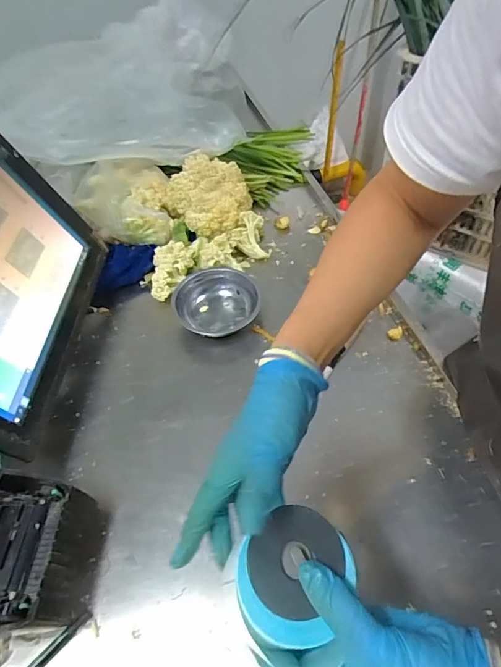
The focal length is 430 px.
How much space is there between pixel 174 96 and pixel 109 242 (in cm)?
31.7

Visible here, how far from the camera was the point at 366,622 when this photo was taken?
0.852 ft

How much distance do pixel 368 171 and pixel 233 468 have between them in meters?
2.178

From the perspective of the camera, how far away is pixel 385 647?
9.97 inches

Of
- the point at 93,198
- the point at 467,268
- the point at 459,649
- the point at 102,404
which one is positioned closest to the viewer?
the point at 459,649

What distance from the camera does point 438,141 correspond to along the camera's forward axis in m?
0.279

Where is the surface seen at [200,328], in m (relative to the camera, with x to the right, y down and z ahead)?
(-0.086, -0.009, 0.723)

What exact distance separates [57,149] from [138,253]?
0.963 ft

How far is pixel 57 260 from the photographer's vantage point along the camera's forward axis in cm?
66.3

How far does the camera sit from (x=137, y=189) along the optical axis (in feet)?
2.644

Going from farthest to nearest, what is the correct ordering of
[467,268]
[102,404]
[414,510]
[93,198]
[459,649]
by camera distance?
[93,198], [467,268], [102,404], [414,510], [459,649]

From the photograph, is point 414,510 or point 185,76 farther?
point 185,76

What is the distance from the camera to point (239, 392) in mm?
641

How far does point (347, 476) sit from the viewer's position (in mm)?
553

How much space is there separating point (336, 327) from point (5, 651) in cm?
49.2

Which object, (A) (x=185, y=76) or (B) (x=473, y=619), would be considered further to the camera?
(A) (x=185, y=76)

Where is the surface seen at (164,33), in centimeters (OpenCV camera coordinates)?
(-18.1, -63.5, 90.0)

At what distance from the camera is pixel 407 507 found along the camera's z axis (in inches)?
20.66

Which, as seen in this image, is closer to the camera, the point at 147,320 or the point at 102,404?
the point at 102,404

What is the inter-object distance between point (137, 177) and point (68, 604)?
0.737 metres

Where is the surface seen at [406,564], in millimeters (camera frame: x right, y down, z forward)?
(177, 264, 485)

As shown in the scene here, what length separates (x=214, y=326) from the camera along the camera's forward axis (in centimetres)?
73.2

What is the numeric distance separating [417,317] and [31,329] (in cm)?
70.4
